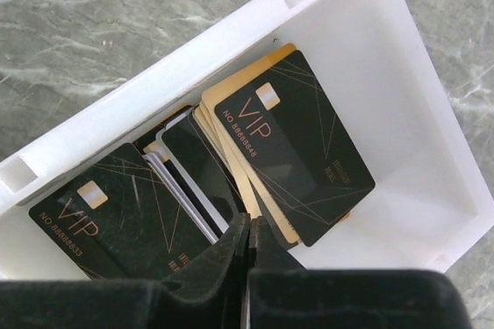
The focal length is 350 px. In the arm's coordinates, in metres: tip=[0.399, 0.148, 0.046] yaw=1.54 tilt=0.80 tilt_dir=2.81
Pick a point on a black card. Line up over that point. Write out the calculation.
Black card: pixel (281, 120)
Spot straight below the gripper: (248, 209)
Offset right in the image ≈ 0.016 m
Offset up in the image ≈ 0.043 m
Image right, in the arm's axes = (cos(yaw), sin(yaw)) = (cos(1.54), sin(1.54)) = (0.031, 1.000)
Image up, in the arm's axes = (-sin(yaw), cos(yaw)) = (-1.000, 0.031)
Move = offset right × image right + offset up × image up = 0.016 × (0.031, 1.000) + 0.043 × (-1.000, 0.031) = (-0.043, 0.017) m
New position = tip + move = (0.399, 0.148) + (-0.043, 0.017) = (0.356, 0.165) m
Distance to move = √((-0.043)² + 0.017²) = 0.046 m
Lined up to begin with (within 0.02 m)? 0.046 ≥ 0.02, so no
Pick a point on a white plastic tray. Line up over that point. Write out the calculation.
White plastic tray: pixel (429, 208)
Spot straight below the gripper: (248, 209)
Offset right in the image ≈ 0.073 m
Offset up in the image ≈ 0.004 m
Image right, in the arm's axes = (cos(yaw), sin(yaw)) = (cos(1.54), sin(1.54)) = (0.031, 1.000)
Image up, in the arm's axes = (-sin(yaw), cos(yaw)) = (-1.000, 0.031)
Move = offset right × image right + offset up × image up = 0.073 × (0.031, 1.000) + 0.004 × (-1.000, 0.031) = (-0.002, 0.073) m
New position = tip + move = (0.399, 0.148) + (-0.002, 0.073) = (0.397, 0.221) m
Distance to move = √((-0.002)² + 0.073²) = 0.073 m
Lined up to begin with (within 0.02 m)? 0.073 ≥ 0.02, so no
